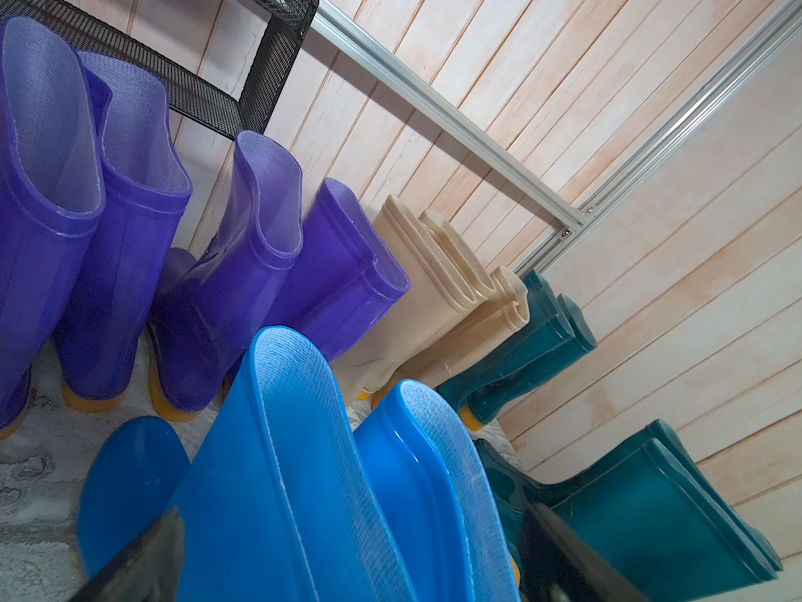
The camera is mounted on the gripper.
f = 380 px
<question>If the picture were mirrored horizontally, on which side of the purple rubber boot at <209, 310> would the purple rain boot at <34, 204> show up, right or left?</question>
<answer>Right</answer>
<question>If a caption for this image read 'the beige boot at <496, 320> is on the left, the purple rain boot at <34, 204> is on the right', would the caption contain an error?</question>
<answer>Yes</answer>
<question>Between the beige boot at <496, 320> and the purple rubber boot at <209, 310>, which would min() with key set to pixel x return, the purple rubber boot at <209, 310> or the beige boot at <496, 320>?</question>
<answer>The purple rubber boot</answer>
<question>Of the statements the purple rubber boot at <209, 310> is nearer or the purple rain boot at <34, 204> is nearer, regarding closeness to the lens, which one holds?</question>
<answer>The purple rain boot is nearer</answer>
